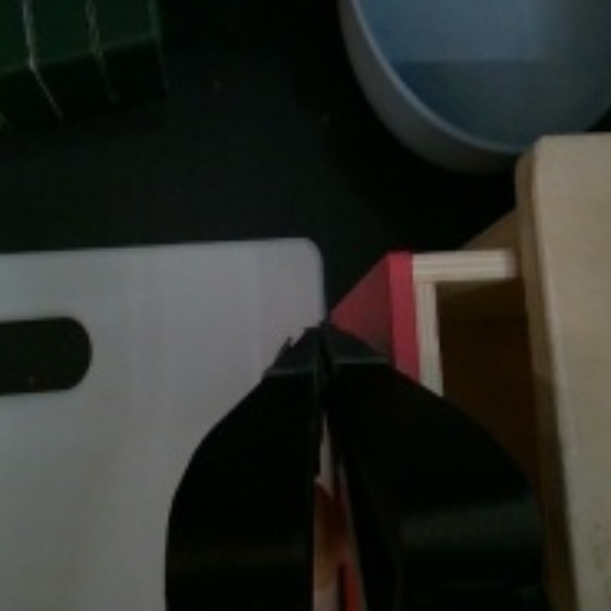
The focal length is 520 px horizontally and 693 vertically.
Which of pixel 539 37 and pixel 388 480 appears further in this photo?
pixel 539 37

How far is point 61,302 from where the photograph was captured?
0.198 metres

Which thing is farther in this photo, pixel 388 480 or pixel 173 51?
pixel 173 51

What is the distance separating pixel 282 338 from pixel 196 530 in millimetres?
140

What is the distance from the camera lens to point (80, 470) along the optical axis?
19.5 centimetres

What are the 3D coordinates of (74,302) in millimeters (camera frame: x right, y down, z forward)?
(-90, -1, 199)

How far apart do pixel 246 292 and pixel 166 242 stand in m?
0.037

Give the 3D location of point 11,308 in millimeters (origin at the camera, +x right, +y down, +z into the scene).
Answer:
(-114, 1, 197)

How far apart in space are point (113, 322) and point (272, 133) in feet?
0.292

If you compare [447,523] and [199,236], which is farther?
[199,236]

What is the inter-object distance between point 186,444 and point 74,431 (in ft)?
0.140

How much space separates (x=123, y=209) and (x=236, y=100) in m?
0.060

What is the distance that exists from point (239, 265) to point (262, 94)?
6.0 centimetres

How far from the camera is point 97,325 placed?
0.655ft

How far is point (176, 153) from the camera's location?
21.8 cm

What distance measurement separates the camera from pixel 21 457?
0.193 meters

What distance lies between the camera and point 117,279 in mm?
204

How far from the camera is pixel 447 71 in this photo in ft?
0.788

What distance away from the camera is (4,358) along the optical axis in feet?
0.640

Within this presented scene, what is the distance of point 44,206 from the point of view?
0.671 ft

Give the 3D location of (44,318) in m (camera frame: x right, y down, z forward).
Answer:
(-0.102, 0.004, 0.199)
